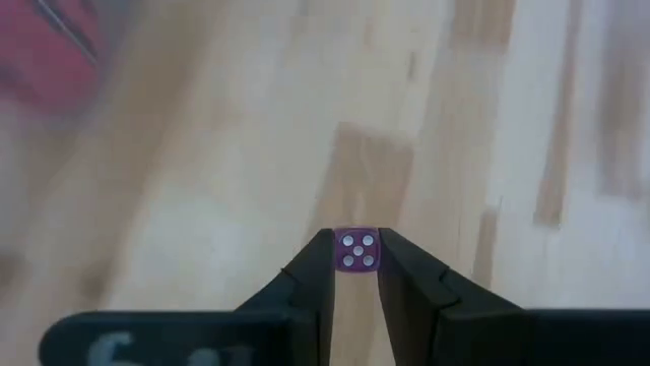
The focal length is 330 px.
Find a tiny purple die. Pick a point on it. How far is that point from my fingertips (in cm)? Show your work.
Where the fingertips would meet: pixel (357, 243), depth ≈ 11.0 cm
Tiny purple die: pixel (358, 245), depth ≈ 10.1 cm
Forward = object depth − fingertip depth = 10.1 − 11.0 = -0.9 cm
Right of the fingertips ≈ -0.1 cm
Down from the fingertips ≈ -0.1 cm
Total distance = √(forward² + right² + down²) = √((-0.9)² + (-0.1)² + (-0.1)²) = 0.9 cm
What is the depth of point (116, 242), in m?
0.17
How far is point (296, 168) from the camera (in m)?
0.18
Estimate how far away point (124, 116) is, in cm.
18.1
